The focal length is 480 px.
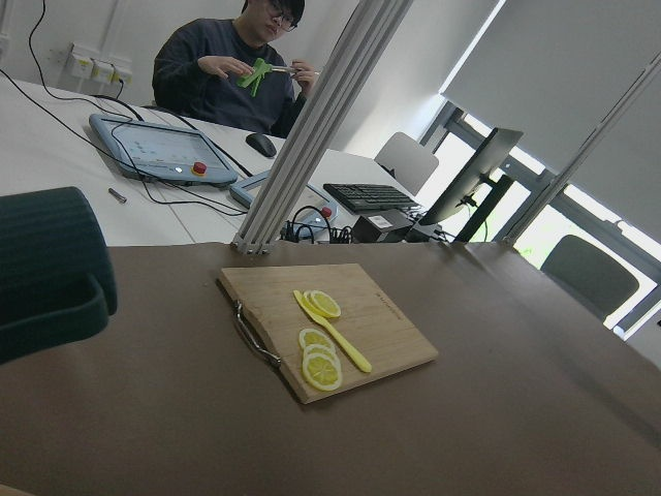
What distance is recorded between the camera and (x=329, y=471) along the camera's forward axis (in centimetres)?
54.3

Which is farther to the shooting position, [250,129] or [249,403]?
[250,129]

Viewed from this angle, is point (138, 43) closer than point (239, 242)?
No

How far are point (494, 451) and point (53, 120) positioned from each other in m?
1.080

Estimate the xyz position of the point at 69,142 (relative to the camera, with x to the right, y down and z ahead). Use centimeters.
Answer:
(-55.0, -22.9, 101.0)

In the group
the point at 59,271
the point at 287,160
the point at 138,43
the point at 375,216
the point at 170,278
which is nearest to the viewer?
the point at 59,271

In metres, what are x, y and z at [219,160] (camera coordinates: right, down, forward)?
(-0.286, -0.231, 1.230)

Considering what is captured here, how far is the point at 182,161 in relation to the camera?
1.130 metres

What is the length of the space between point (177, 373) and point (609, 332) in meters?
1.424

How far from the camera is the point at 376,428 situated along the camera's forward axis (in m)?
0.638

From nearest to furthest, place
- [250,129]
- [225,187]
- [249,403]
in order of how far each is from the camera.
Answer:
[249,403] < [225,187] < [250,129]

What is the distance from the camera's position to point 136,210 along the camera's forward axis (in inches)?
36.93

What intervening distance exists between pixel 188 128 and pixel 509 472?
112.0cm

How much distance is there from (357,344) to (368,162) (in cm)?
142.1

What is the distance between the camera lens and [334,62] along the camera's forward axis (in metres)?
0.646

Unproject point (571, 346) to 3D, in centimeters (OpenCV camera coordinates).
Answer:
(62.0, 24.7, 123.8)

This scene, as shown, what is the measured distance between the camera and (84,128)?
1081 millimetres

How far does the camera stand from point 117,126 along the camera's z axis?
1.102 m

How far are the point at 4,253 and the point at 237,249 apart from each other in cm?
57.9

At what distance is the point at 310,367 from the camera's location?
24.71 inches

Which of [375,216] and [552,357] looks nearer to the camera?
[552,357]

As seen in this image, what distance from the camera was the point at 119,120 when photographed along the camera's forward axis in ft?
3.698

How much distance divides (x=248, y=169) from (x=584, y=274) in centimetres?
188.3
